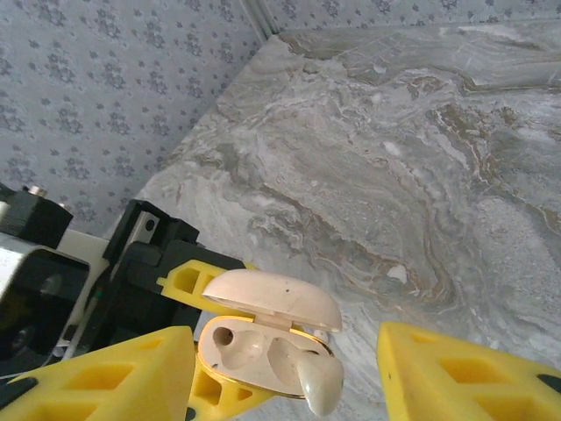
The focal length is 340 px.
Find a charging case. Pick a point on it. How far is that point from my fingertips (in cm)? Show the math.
Where the fingertips would meet: pixel (285, 340), depth ≈ 9.3 cm
Charging case: pixel (256, 351), depth ≈ 12.9 cm
Ahead = object depth - fingertip depth = 12.9 - 9.3 = 3.6 cm
Right of the fingertips ≈ -1.1 cm
Down from the fingertips ≈ 1.7 cm
Total distance = √(ahead² + right² + down²) = √(3.6² + (-1.1)² + 1.7²) = 4.1 cm
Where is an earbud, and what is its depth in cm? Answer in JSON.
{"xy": [320, 372], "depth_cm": 11.4}
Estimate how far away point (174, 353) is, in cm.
8.0
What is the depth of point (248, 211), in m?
0.51
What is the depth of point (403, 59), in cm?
54.9
